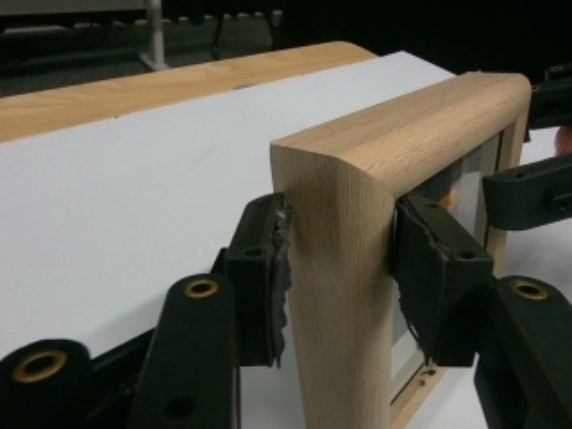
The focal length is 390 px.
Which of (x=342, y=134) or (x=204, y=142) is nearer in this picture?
(x=342, y=134)

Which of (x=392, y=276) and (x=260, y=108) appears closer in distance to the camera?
(x=392, y=276)

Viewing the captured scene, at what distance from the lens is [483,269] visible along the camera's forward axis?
68 millimetres

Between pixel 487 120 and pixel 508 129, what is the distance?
1.31 inches

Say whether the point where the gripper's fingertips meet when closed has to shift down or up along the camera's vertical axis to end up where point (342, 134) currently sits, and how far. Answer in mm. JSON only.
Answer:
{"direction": "up", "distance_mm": 27}

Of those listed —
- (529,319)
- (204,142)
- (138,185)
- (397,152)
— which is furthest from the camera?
(204,142)

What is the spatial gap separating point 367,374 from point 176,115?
0.880ft

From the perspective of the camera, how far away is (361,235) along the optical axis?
0.286 feet

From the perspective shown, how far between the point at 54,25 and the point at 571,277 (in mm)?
1997

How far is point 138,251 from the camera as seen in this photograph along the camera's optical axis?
0.685 feet

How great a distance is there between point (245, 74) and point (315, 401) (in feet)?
1.25

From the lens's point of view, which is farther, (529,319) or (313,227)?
(313,227)

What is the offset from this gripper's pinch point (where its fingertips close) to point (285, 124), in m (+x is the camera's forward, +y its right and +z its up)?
(0.217, -0.016, 0.084)

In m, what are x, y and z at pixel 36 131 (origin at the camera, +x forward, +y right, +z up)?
(0.303, -0.189, 0.063)

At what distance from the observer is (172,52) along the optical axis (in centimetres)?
177.2

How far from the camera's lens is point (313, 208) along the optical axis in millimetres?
92

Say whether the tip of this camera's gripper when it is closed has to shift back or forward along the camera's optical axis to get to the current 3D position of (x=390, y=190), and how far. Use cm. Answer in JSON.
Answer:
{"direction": "back", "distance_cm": 2.6}

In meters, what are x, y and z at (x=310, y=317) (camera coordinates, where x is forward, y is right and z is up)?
(0.104, 0.007, -0.028)

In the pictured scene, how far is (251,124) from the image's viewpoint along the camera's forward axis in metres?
0.32

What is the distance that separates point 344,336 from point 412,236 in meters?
0.03

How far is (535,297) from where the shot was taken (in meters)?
0.06

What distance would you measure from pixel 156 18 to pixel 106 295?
5.396ft

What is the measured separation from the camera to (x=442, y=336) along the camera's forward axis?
71 millimetres

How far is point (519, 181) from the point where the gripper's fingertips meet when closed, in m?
0.08

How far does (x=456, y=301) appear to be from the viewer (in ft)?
0.23

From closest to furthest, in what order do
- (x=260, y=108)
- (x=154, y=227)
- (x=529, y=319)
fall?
(x=529, y=319) → (x=154, y=227) → (x=260, y=108)

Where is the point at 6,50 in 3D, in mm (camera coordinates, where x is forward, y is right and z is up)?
(1587, -1107, 649)
